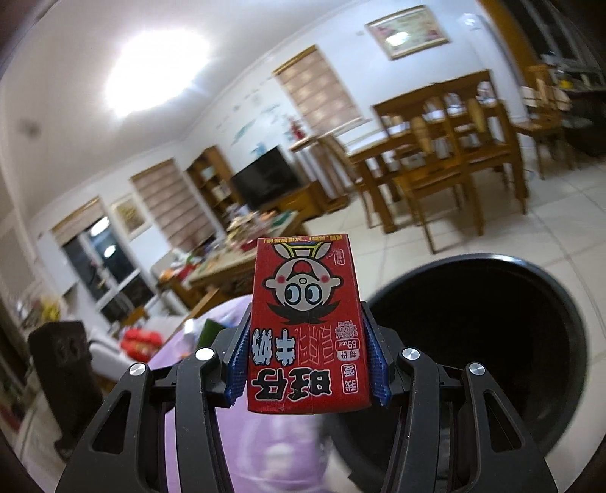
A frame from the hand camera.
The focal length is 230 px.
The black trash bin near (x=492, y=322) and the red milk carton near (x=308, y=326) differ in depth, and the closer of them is the red milk carton.
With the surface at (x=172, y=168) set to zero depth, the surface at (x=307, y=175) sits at -52.6 cm.
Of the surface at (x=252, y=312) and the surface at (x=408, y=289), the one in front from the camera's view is the surface at (x=252, y=312).
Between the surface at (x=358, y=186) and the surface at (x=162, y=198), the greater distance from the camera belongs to the surface at (x=162, y=198).
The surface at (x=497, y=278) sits 23.2 cm from the camera.
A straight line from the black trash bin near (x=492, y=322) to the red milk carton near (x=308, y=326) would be 32.0 cm long.
